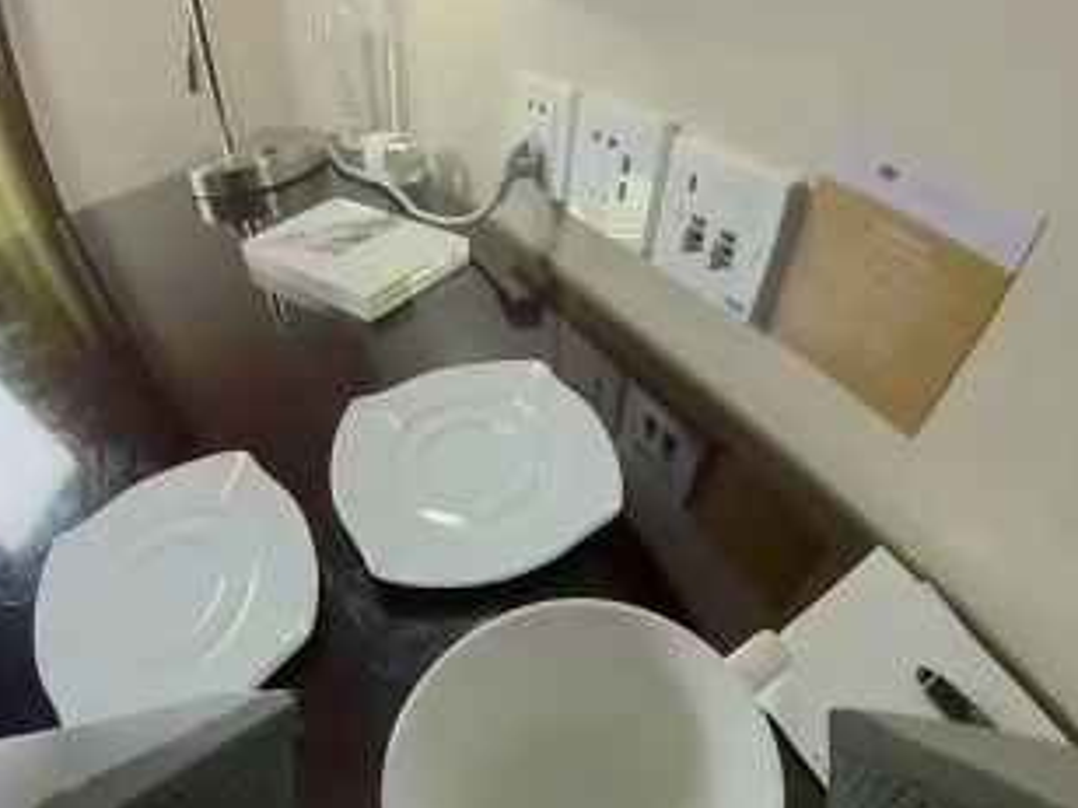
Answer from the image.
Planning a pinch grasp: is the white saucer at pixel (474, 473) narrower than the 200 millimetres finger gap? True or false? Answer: true
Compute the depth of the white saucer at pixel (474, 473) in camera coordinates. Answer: 10.2 inches
